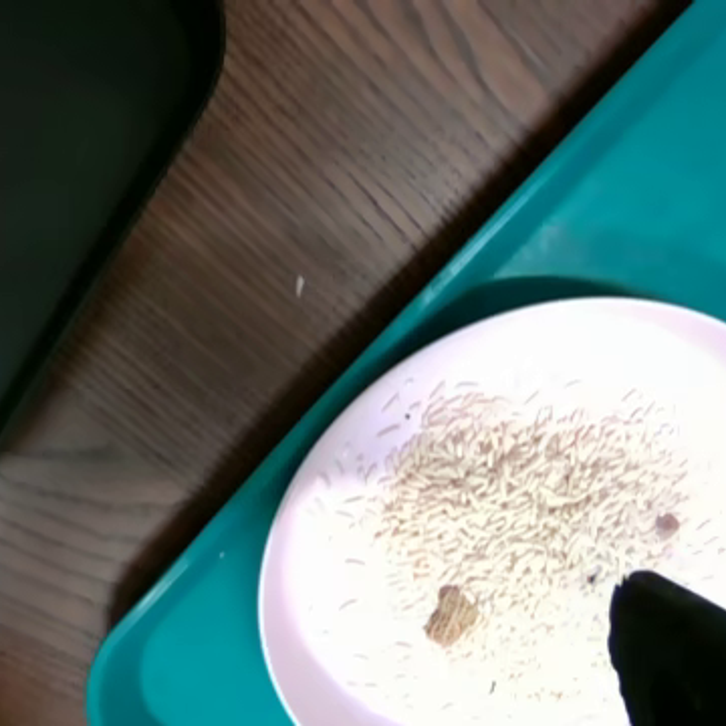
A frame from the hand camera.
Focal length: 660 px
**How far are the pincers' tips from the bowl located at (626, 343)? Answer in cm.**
approx. 14.4 cm

